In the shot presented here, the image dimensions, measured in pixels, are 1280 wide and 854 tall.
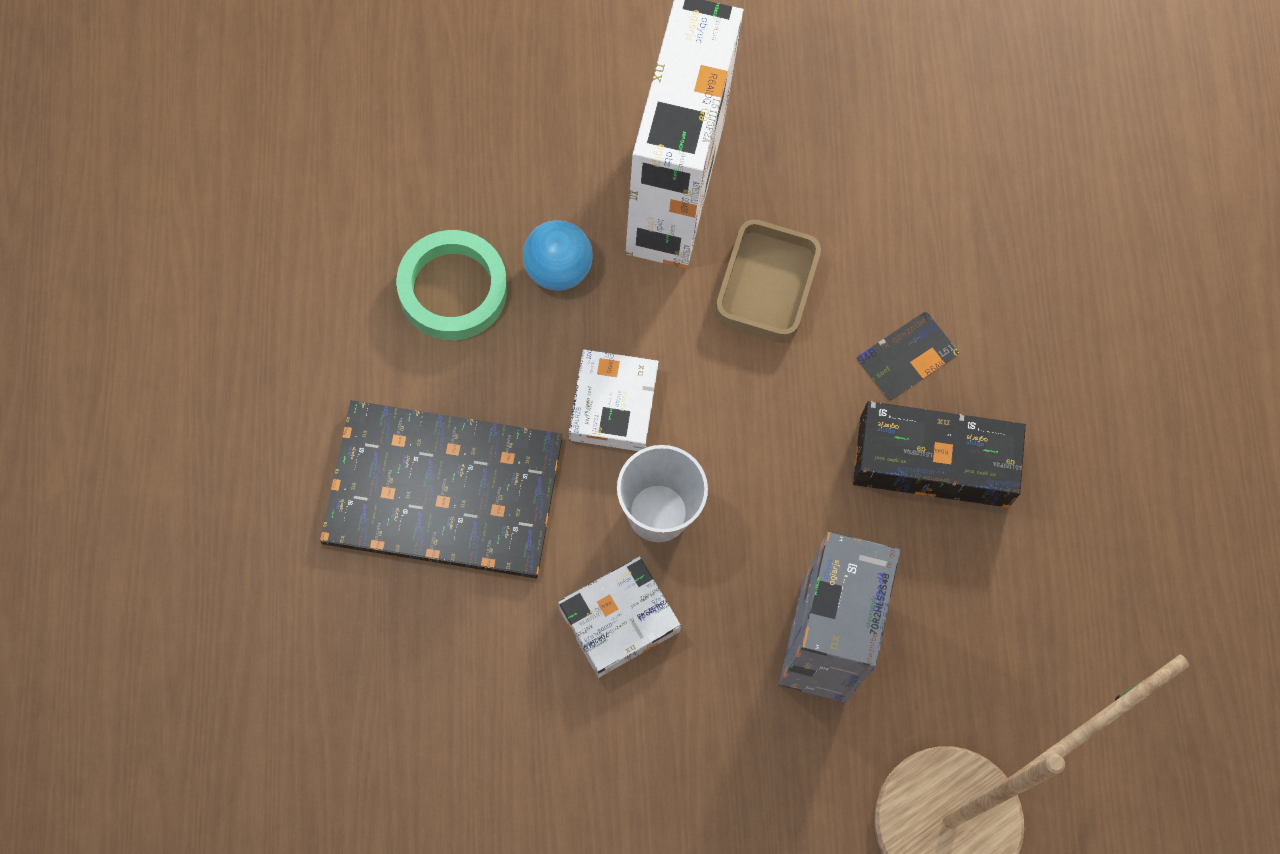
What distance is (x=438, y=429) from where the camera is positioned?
1719mm

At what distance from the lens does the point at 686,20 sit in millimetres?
1633

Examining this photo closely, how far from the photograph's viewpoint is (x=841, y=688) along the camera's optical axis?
1613mm

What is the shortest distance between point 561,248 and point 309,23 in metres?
0.382

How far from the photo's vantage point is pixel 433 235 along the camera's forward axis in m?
1.769

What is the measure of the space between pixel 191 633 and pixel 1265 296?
42.45 inches

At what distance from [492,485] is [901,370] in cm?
40.8

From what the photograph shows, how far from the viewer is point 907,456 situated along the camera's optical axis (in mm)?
1691

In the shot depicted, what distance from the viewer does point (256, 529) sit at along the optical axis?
1696mm

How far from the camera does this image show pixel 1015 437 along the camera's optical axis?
170.1 centimetres

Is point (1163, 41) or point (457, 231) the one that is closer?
point (457, 231)

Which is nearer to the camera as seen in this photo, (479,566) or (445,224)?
(479,566)

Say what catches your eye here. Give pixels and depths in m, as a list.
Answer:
- box (681, 130): 1.599 m

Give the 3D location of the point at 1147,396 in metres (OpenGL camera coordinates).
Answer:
(0.489, 0.029, -1.770)

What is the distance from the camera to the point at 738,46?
1.872 metres

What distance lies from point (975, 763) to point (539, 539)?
44.1 cm

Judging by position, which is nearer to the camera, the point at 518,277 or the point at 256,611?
the point at 256,611

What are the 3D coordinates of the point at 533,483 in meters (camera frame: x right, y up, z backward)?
(-0.099, -0.052, -1.706)
